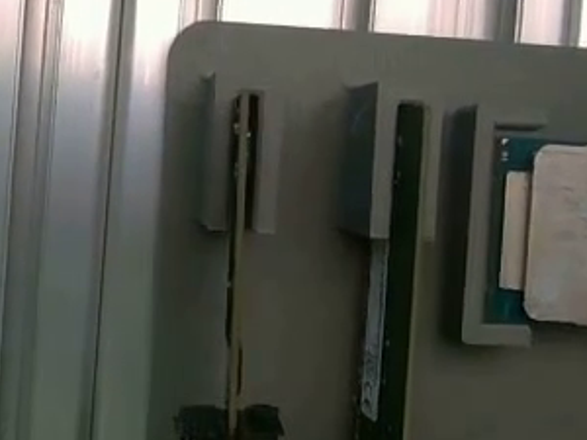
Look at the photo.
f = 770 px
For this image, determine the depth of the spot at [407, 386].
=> 0.177 m.
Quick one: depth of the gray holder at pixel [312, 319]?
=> 0.198 m.
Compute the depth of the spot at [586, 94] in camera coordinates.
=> 0.209 m.
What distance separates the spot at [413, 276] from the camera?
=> 0.175 m.
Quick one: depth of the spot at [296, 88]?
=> 0.194 m.
